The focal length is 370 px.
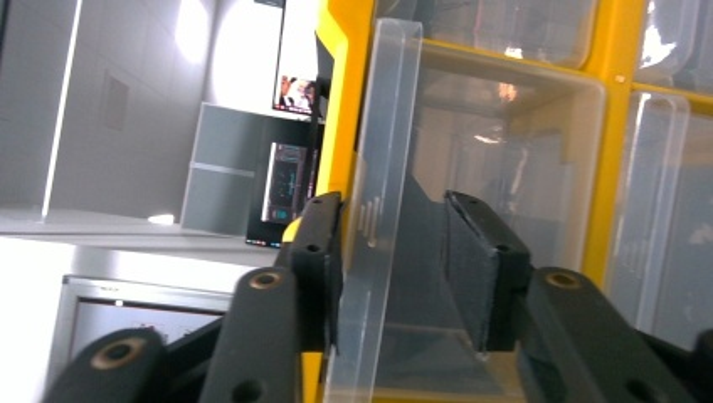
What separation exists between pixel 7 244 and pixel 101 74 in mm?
1722

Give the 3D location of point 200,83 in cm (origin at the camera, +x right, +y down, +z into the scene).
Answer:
(-151.1, -114.7, 350.8)

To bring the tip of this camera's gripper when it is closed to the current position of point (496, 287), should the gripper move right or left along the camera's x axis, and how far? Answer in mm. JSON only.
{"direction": "right", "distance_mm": 19}

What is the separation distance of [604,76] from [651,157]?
0.03 m

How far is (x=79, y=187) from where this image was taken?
2.35 meters

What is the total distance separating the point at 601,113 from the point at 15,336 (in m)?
1.72

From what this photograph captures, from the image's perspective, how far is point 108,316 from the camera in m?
1.21

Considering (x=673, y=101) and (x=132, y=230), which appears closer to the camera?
(x=673, y=101)

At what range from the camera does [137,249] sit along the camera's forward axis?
4.333ft

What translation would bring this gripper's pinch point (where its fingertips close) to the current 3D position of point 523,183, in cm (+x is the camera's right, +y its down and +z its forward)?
(4.7, -1.4, 1.0)

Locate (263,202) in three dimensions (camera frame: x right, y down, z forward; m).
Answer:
(-0.436, 0.003, 1.691)

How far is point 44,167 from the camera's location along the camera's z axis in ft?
6.89

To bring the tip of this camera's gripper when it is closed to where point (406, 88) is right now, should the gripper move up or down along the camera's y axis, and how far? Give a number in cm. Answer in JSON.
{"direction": "up", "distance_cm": 3.7}

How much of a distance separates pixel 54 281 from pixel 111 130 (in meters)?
1.72

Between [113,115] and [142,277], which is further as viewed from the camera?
[113,115]

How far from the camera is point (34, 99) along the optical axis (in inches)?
80.02

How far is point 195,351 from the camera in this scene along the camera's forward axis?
0.211ft

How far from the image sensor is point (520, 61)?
12.5 centimetres

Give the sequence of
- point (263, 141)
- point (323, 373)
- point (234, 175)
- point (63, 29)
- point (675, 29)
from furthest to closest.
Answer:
point (63, 29) > point (234, 175) > point (263, 141) > point (675, 29) > point (323, 373)

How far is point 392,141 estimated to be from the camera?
9.3 centimetres

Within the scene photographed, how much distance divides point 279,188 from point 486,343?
165.2cm

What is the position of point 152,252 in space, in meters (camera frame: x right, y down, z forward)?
(-0.727, 0.181, 1.286)

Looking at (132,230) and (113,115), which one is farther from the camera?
(113,115)

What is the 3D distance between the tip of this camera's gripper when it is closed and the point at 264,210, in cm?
163.5

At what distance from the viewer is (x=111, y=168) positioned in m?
2.59

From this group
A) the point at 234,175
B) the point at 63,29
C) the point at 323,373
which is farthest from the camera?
the point at 63,29

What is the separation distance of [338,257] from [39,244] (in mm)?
1568
